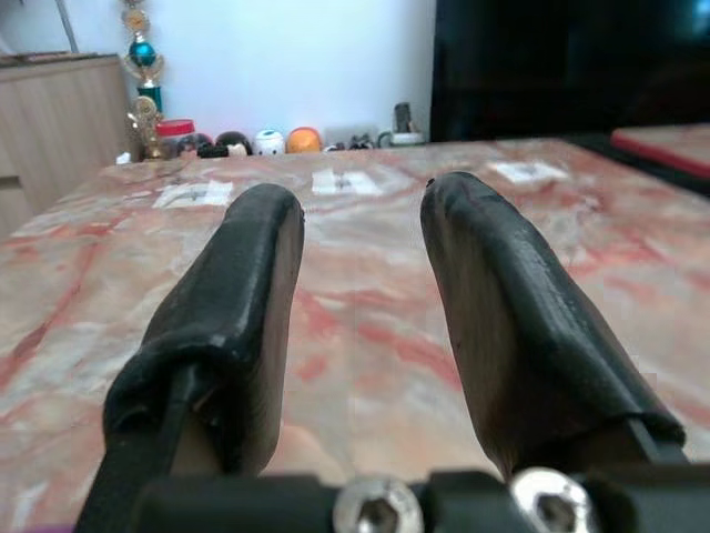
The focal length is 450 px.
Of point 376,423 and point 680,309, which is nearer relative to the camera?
point 376,423

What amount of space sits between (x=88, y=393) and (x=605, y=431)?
0.32 meters

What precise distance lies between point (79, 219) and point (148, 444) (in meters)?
0.63

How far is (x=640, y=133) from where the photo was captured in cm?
88.6

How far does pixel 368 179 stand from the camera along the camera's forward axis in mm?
703

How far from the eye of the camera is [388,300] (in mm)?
386

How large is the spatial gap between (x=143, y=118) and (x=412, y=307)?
1113mm

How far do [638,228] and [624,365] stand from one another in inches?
20.60

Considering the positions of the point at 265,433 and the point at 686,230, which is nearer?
the point at 265,433

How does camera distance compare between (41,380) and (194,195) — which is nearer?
(41,380)

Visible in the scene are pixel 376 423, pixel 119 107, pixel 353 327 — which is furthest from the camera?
pixel 119 107

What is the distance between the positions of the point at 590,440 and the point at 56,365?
361mm

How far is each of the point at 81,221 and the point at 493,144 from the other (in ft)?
2.39

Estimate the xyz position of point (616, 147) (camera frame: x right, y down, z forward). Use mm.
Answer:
(523, -226, 879)

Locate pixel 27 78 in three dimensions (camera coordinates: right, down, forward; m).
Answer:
(-0.594, -0.335, 0.822)

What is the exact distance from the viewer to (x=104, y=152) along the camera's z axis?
1.08m

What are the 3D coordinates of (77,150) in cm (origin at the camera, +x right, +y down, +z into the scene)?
(-59.0, -23.8, 96.0)

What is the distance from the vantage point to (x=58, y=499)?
9.04 inches

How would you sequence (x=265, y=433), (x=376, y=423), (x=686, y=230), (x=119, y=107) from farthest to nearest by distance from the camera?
(x=119, y=107) → (x=686, y=230) → (x=376, y=423) → (x=265, y=433)

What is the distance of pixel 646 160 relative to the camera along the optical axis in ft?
2.67

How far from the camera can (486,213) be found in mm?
75

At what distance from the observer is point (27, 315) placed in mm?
381

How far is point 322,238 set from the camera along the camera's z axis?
19.94 inches
